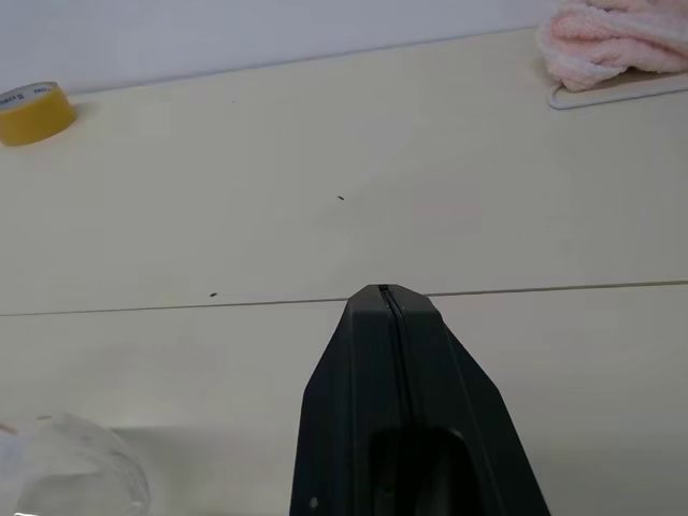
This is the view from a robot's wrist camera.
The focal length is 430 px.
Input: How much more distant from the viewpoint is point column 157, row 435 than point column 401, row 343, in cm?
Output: around 10.7 centimetres
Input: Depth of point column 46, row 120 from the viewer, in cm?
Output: around 49.4 centimetres
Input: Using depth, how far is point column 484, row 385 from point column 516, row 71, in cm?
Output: around 39.3 centimetres
